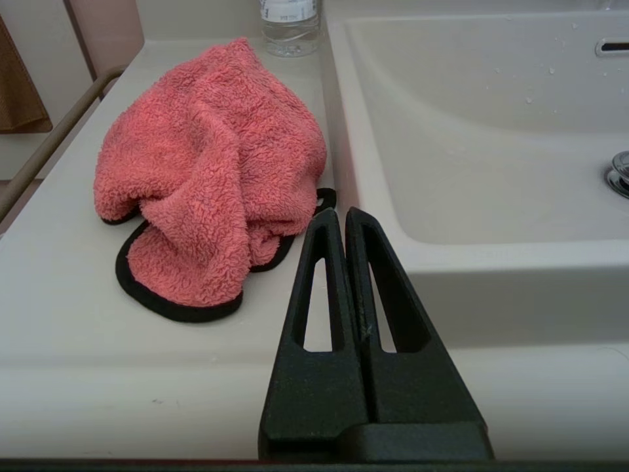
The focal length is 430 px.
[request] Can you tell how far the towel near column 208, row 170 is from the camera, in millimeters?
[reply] About 212 millimeters.
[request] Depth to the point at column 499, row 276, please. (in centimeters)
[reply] About 17.3 centimeters.
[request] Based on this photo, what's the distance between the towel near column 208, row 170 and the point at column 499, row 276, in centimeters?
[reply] About 14.2 centimeters.
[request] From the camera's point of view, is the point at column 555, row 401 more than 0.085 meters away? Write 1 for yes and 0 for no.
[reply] 1
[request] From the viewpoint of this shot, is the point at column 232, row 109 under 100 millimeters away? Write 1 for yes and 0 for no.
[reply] 0
